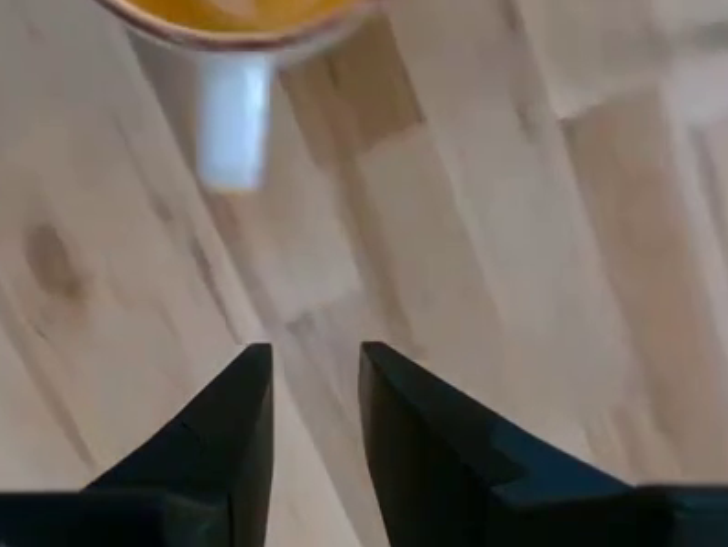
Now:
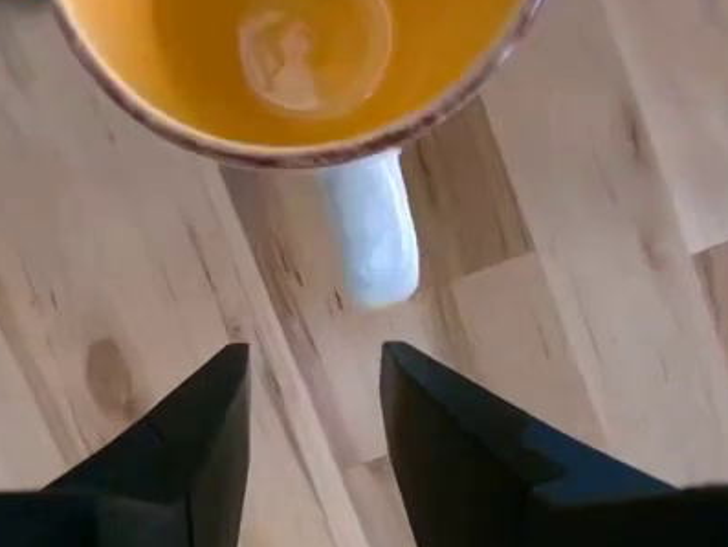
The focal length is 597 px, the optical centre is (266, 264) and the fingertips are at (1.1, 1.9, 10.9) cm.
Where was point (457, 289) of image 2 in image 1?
[360, 164]
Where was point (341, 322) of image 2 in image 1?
[260, 198]
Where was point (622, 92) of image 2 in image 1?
out of view
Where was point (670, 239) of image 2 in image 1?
[540, 108]
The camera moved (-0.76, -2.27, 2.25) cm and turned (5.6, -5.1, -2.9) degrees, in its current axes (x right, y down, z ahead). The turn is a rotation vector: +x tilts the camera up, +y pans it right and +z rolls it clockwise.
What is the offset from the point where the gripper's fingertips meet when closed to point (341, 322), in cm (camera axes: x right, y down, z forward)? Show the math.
In image 1: (260, 198)
Lens distortion: small
Without the rotation = (260, 198) rotated by (-5.6, 5.1, 2.9) degrees = (315, 258)
Parallax in y = 258 - 322 = -64 px
Pixels from centre = 258 - 264 = -6 px
Depth = (focal length * move down - pixels from centre * move ahead) / parallax = (597 * (-2.27) - (-6) * 2.25) / (-64) = (-1355.19 - (-13.5)) / (-64) = -1341.69 / (-64) = 21.0 cm
Right of the camera = (x - centre x) * depth / focal length = (341 - 266) * 21.0 / 597 = 2.6 cm
Down from the camera = (y - centre y) * depth / focal length = (322 - 264) * 21.0 / 597 = 2.0 cm
Offset = (right, down, depth) - fingertips = (2.6, 2.0, 21.0) - (1.1, 1.9, 10.9) = (1.5, 0.1, 10.1) cm
Would closing now pinch that exact spot? no
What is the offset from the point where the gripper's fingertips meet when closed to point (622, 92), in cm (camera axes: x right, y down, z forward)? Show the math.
In image 1: out of view, so can't triangulate
Estimated depth ~ 18.5 cm
Right of the camera = (x - centre x) * depth / focal length = (622 - 266) * 18.5 / 597 = 11.0 cm
Down from the camera = (y - centre y) * depth / focal length = (92 - 264) * 18.5 / 597 = -5.3 cm
Offset = (right, down, depth) - fingertips = (11.0, -5.3, 18.5) - (1.1, 1.9, 10.9) = (9.9, -7.2, 7.6) cm
Would closing now pinch that exact spot? no
